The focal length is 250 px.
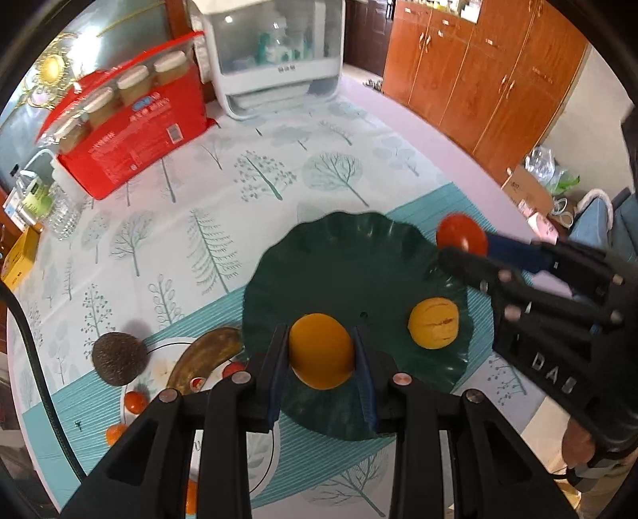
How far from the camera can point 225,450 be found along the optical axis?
0.05m

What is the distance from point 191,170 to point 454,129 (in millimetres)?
1841

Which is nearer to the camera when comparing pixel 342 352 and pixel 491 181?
pixel 342 352

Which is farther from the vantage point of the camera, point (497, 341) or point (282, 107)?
point (282, 107)

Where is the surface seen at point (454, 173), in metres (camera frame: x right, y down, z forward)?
(0.241, -0.170, 0.359)

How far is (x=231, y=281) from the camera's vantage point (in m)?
0.27

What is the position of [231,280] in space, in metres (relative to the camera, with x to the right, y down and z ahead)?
(-0.099, 0.011, 0.269)

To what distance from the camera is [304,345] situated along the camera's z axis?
0.10m

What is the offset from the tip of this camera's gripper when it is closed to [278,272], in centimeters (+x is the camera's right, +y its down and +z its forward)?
(-4.1, -3.3, 12.3)

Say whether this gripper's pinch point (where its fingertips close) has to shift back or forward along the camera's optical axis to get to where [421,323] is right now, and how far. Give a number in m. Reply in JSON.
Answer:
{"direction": "forward", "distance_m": 0.077}

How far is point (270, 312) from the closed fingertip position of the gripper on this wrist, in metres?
0.12

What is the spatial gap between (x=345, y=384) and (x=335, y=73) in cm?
52.7

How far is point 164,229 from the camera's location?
29.8cm

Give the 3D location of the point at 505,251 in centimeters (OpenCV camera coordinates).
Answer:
(11.7, -1.2, 12.0)

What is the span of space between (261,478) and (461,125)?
6.637ft

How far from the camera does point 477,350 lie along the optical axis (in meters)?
0.24

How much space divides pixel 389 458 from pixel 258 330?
0.19m

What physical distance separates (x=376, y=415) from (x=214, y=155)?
0.43 meters

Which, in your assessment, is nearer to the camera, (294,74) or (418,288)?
(418,288)

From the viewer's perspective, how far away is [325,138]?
380 millimetres

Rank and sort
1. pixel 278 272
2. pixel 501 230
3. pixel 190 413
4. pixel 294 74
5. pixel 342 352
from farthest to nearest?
pixel 294 74
pixel 501 230
pixel 278 272
pixel 342 352
pixel 190 413

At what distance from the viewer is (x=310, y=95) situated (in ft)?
1.39

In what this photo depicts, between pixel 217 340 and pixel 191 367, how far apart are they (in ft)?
0.12

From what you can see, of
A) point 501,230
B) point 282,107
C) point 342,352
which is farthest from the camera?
point 282,107

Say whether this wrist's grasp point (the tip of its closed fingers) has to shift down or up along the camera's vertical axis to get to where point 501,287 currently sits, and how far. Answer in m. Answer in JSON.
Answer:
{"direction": "up", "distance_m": 0.028}

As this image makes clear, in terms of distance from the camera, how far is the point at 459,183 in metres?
0.35

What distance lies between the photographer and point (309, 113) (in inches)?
16.40
